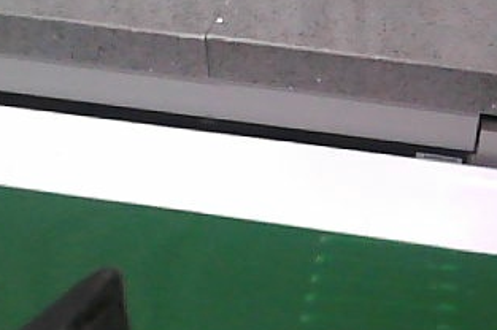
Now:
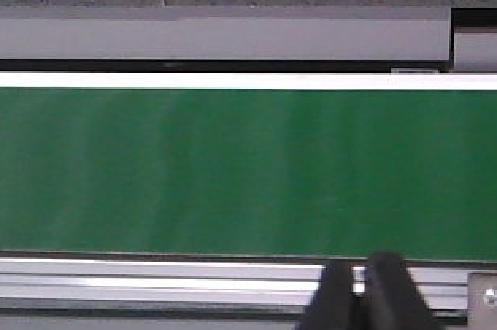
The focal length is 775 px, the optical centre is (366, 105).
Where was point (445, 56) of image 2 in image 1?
[469, 147]
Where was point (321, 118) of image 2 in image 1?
[349, 272]
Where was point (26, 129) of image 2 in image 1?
[79, 252]
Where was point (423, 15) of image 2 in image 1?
[452, 112]
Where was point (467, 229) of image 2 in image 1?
out of view
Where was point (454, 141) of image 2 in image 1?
[470, 322]
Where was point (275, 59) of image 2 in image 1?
[308, 131]
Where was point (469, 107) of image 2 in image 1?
[487, 274]
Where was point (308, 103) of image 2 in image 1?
[338, 250]
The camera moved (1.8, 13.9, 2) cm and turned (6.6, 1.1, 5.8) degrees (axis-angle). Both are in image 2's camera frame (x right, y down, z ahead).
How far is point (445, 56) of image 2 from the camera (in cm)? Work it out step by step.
Match in image 1: (469, 147)
Lens distortion: small
Corrected for the turn = (469, 147) rotated by (-6.6, -1.1, -5.8) degrees = (463, 227)
Disparity in y = 227 − 56 = 171 px
Pixels from centre = 227 − 105 = 122 px
Depth = (focal length × move down − pixels from centre × move ahead) / disparity = (775 × 13.9 − 122 × 2) / 171 = (10772.5 − 244) / 171 = 10528.5 / 171 = 61.6 cm
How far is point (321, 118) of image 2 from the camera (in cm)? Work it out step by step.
Match in image 1: (349, 272)
Lens distortion: small
Corrected for the turn = (349, 272) rotated by (-6.6, -1.1, -5.8) degrees = (355, 370)
Disparity in y = 370 − 118 = 252 px
Pixels from centre = 370 − 105 = 265 px
Depth = (focal length × move down − pixels from centre × move ahead) / disparity = (775 × 13.9 − 265 × 2) / 252 = (10772.5 − 530) / 252 = 10242.5 / 252 = 40.6 cm
